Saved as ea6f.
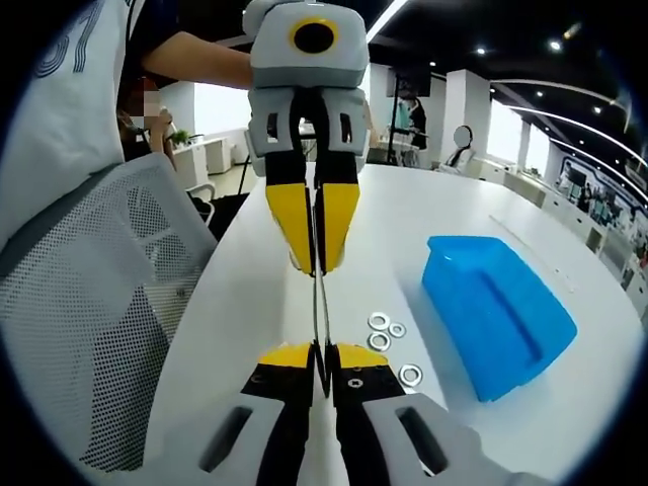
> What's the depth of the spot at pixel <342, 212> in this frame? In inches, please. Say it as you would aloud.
four inches
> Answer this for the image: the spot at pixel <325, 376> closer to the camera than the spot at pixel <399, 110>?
yes
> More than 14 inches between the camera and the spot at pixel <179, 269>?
no
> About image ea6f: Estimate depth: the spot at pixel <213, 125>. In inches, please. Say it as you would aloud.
one hundred thirty-nine inches
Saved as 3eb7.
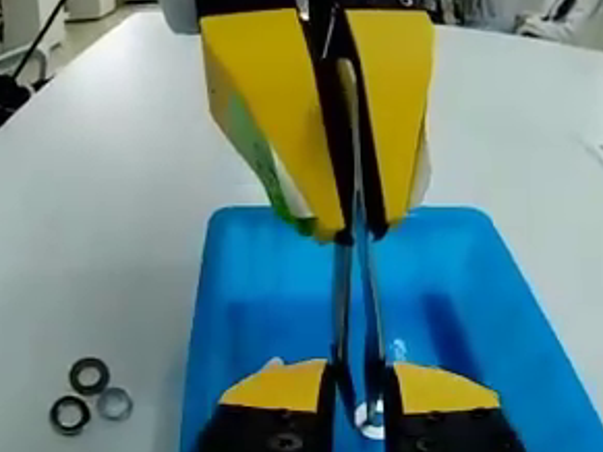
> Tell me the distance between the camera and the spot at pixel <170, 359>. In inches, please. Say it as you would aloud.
seven inches
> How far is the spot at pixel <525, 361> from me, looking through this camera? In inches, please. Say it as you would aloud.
six inches
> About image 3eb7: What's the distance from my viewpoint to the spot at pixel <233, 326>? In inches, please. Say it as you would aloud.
eight inches
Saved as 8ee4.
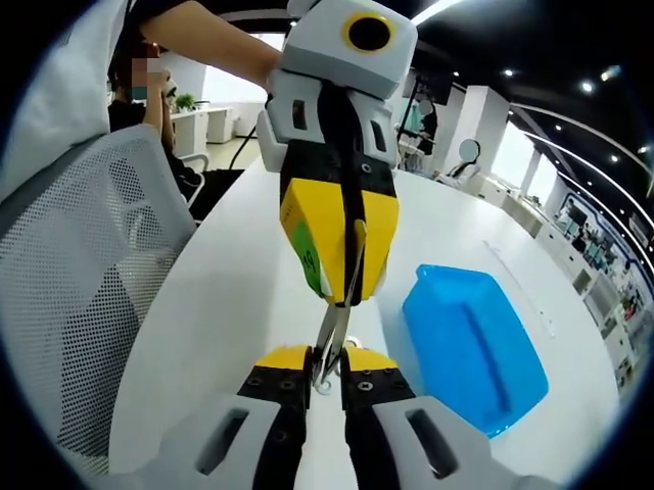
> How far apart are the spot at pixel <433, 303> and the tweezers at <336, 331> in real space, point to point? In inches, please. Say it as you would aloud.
four inches
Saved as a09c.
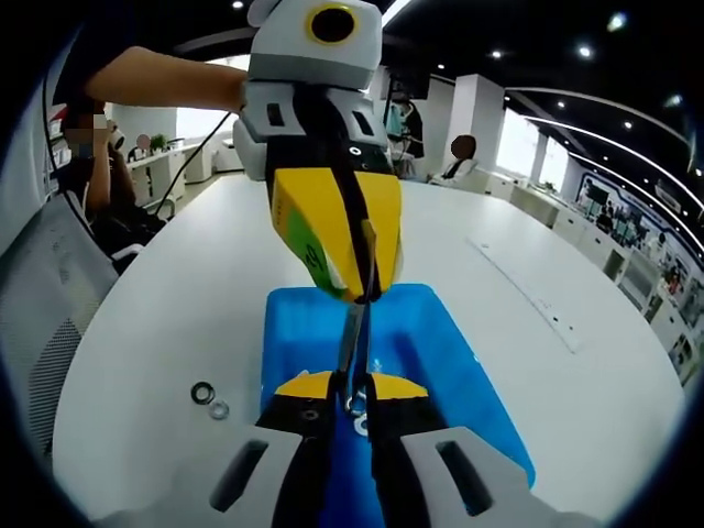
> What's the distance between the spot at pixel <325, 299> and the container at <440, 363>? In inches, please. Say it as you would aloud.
four inches
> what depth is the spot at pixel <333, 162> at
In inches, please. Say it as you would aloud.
four inches
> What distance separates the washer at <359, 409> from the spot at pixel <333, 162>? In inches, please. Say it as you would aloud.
six inches
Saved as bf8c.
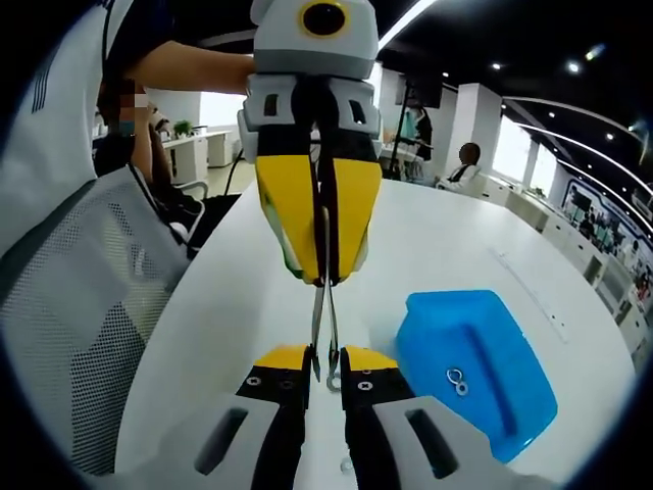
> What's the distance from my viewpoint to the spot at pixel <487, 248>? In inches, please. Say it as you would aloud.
sixteen inches
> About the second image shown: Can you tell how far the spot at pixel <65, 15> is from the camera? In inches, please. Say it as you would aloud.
one hundred twenty-two inches
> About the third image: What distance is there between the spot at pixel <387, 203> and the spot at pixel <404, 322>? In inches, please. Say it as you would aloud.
six inches
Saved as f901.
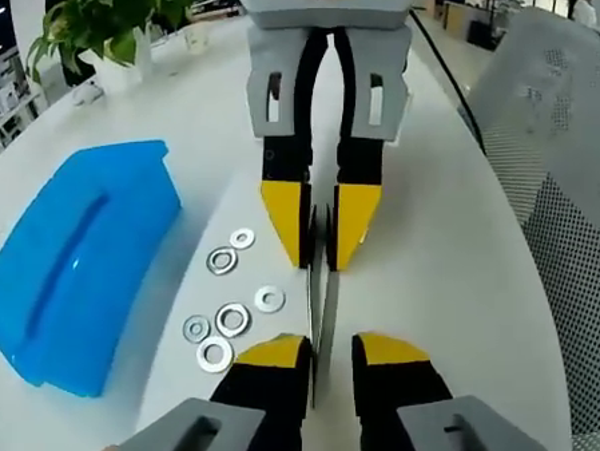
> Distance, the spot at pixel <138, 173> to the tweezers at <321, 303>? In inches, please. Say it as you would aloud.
six inches
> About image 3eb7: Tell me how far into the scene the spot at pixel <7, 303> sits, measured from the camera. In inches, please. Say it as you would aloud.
eight inches
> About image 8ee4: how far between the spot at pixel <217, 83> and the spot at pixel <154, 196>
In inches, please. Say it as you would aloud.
one hundred ninety inches
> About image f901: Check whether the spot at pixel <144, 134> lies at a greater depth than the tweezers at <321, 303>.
yes
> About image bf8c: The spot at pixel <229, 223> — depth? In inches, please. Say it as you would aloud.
fourteen inches
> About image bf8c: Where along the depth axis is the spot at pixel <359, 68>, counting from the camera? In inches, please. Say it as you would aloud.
four inches
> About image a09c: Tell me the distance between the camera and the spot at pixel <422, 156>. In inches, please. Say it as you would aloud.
ninety-one inches
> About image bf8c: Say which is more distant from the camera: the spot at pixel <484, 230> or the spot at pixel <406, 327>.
the spot at pixel <484, 230>
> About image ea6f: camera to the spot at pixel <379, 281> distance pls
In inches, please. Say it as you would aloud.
nine inches
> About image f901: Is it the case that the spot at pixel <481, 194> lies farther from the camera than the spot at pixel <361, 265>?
yes
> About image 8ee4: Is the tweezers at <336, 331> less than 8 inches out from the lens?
yes
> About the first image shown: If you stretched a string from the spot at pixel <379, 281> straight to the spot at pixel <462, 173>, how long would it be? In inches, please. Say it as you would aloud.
eighty-two inches
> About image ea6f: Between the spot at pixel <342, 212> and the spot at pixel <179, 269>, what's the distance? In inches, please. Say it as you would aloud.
nine inches
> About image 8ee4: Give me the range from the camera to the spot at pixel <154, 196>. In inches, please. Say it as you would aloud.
seven inches
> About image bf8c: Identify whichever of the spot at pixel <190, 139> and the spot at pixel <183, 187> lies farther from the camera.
the spot at pixel <190, 139>
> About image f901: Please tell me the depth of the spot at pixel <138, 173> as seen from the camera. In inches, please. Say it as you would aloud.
seven inches
